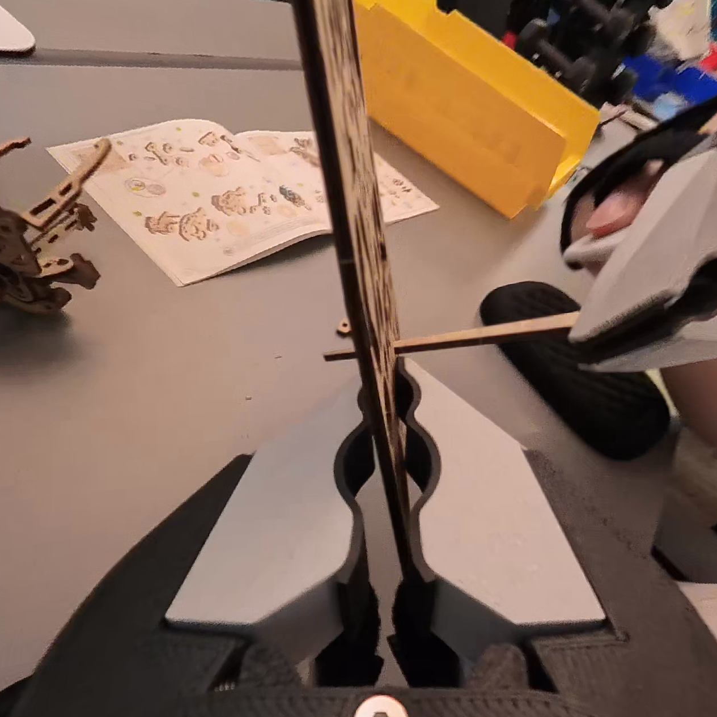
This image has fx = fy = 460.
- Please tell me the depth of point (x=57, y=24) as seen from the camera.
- The camera is 45.6 cm from point (x=57, y=24).
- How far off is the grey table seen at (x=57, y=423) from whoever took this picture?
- Roughly 21.7 cm from the viewpoint.
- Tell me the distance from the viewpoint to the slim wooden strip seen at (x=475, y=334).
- 15.6 cm or so.
